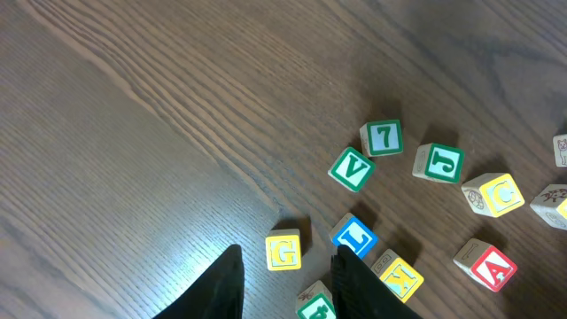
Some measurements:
Could you figure out which of the point at (490, 257) and the point at (149, 259) is farther away? Answer: The point at (149, 259)
Check whether the distance from the camera to the point at (336, 28) is below 200 millimetres. Answer yes or no. Answer: No
Tell me the distance from the viewpoint to the point at (485, 267). Answer: 244 millimetres
please estimate depth for the point at (426, 186) Answer: 280 millimetres
Tell me how far into the scene the point at (479, 268) sits, measured from the camera. Answer: 244 millimetres
distance the point at (149, 259) and the point at (234, 167) Answer: 128 millimetres
What's the range from the camera to the point at (234, 167)? Answer: 293 millimetres
Any idea how far the point at (336, 28) is from the point at (479, 268)? Answer: 260 millimetres
